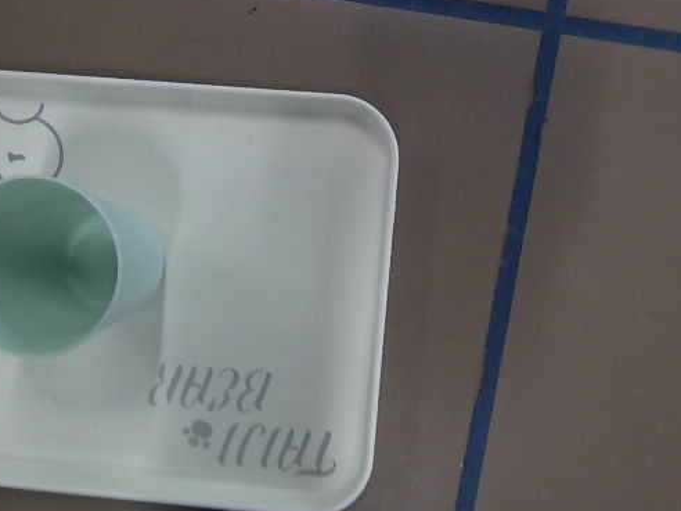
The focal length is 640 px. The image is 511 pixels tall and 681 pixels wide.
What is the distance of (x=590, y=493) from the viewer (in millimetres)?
339

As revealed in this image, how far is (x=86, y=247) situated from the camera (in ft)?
1.151

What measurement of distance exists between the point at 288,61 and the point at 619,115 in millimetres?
178

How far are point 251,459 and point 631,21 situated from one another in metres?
0.310

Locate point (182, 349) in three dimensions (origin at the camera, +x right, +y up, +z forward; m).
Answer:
(-0.086, -0.051, 0.351)

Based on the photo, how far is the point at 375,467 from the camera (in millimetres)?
346

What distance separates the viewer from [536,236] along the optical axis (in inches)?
13.32

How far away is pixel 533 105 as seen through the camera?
1.106 feet

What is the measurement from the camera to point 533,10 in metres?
0.336

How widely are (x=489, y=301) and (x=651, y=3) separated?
17.9 cm

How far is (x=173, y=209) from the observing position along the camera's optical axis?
1.147 feet

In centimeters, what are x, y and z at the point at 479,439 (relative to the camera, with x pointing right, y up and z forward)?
(7.5, -9.9, 34.2)

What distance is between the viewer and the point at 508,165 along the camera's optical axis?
0.338m

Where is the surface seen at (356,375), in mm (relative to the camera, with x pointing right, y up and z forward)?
(9, -65, 344)

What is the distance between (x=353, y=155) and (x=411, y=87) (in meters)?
0.048

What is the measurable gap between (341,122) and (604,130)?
13.9 centimetres

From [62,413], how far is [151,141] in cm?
15.7

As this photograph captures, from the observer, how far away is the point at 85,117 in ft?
1.153
